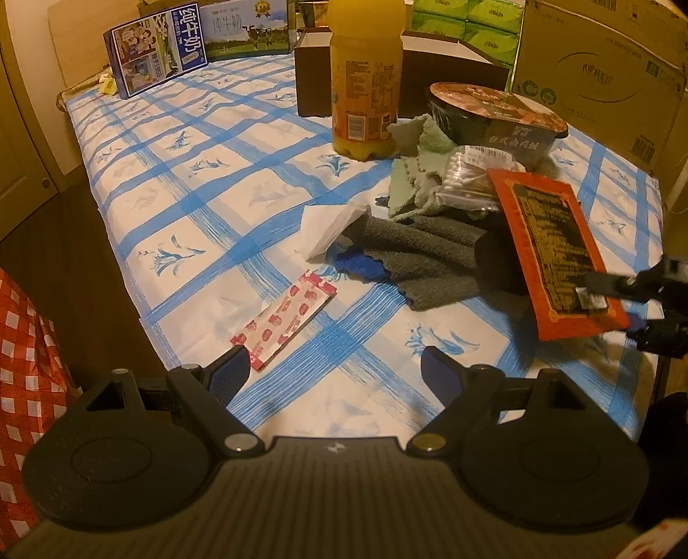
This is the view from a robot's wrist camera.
Input: Is the point at 460,180 in excess of 20 inches from the lens?
1) No
2) Yes
Output: 1
Input: From where this photo was taken, how far away is the point at 145,395?
1) 2.1 inches
2) 1.4 inches
3) 3.1 inches
Output: 3
Input: Does the gap between the lens and the point at 293,237 exceed 8 inches?
1) Yes
2) No
Output: 1
